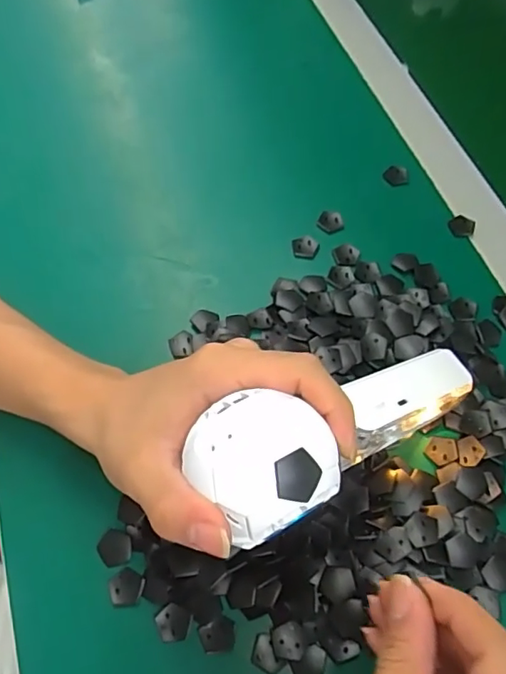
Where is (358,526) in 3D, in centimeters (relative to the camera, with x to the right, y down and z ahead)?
(5.7, 10.2, 28.0)

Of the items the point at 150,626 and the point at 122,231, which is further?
the point at 122,231

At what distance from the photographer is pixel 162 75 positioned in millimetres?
507

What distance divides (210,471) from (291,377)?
0.051 m

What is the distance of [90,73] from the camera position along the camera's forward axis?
0.508 metres

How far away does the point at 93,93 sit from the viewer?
49.6 centimetres

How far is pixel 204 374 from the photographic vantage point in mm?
229

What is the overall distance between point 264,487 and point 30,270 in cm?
28.8

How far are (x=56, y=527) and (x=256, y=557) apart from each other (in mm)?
117

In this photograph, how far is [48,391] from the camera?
27.1cm

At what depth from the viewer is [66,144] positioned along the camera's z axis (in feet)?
1.547

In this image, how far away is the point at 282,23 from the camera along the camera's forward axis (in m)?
0.532

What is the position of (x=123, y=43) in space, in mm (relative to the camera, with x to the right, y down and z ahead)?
(-117, -263, 531)

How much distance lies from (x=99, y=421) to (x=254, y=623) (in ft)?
0.431

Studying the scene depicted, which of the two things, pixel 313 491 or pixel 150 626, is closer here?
pixel 313 491

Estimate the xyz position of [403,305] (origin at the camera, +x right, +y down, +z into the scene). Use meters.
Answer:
(0.099, -0.020, 0.364)

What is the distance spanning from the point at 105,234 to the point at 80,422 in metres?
0.193

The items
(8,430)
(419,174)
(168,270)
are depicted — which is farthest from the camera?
(419,174)

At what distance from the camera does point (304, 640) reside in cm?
25.8

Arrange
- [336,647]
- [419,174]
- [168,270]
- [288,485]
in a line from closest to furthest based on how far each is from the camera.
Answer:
[288,485], [336,647], [168,270], [419,174]

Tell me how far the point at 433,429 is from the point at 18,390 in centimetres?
23.5

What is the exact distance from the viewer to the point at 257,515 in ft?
0.628

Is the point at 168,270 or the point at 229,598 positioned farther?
the point at 168,270
